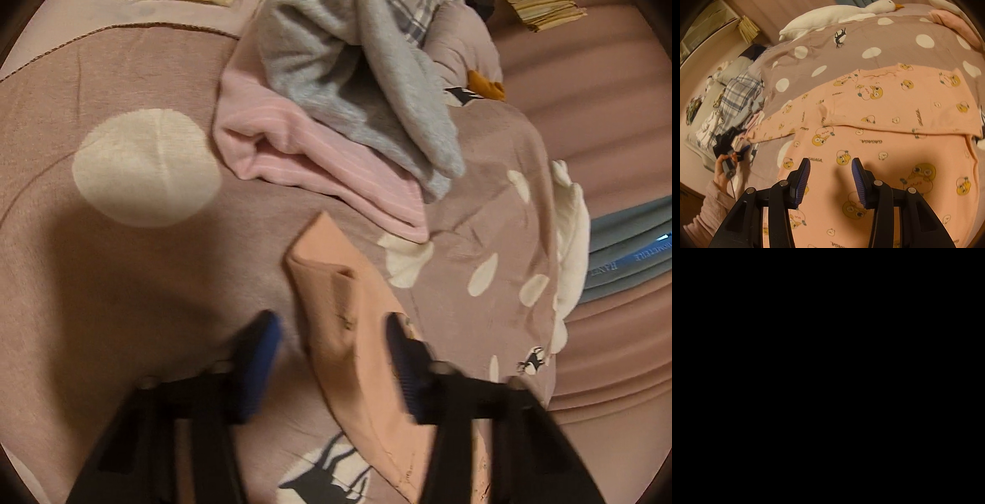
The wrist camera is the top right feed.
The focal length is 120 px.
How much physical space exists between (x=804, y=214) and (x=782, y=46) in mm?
1198

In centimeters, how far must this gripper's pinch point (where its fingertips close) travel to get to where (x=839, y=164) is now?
4.3

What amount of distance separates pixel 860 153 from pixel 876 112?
0.244 feet

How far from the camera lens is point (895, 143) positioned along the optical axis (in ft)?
0.471

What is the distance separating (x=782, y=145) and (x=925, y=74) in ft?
1.208

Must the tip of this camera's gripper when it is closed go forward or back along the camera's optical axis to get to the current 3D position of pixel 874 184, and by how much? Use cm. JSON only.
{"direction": "back", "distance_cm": 5.5}

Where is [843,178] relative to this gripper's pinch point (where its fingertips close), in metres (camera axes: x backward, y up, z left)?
(-0.025, -0.030, -0.014)

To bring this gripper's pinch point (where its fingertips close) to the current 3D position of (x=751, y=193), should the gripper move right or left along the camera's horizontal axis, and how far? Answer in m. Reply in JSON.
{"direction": "left", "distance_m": 0.058}

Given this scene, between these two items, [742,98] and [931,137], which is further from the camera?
[742,98]

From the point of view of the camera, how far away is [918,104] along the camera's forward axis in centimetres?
15.0

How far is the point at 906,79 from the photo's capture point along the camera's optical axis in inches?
7.41

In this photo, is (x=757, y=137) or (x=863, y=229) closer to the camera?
(x=863, y=229)

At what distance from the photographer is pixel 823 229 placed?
4.77 inches

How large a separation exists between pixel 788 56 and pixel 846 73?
0.352 metres

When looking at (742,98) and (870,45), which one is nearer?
(870,45)

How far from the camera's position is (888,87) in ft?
0.657

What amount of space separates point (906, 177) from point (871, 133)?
3.27 inches

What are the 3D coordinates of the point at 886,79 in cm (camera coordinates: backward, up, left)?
(-21.4, 10.8, -11.3)

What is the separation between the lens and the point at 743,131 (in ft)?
1.238

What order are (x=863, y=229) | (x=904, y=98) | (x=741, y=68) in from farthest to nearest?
1. (x=741, y=68)
2. (x=904, y=98)
3. (x=863, y=229)

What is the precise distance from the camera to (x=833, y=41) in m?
0.382

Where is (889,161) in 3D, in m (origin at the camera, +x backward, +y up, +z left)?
(-0.135, -0.039, -0.074)

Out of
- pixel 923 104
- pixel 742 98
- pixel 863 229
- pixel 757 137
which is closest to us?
pixel 863 229

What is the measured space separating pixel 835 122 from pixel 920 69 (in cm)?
22.5

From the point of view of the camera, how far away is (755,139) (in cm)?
37.4

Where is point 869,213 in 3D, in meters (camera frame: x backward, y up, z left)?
(-0.112, -0.099, -0.045)

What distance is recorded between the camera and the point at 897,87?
0.189 metres
